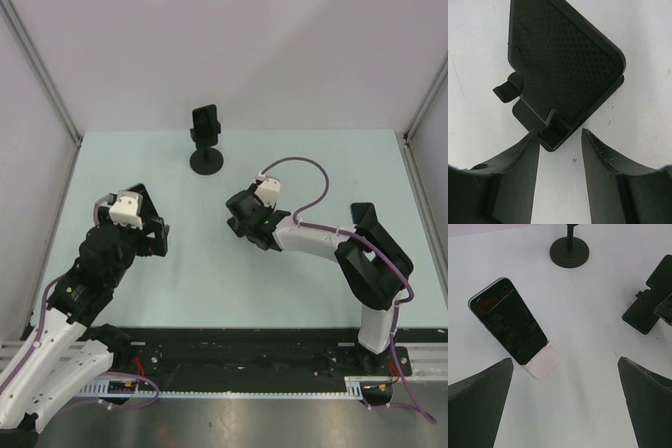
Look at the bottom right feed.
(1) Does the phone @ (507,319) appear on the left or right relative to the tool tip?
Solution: left
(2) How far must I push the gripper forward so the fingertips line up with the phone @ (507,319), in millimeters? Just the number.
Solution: 121
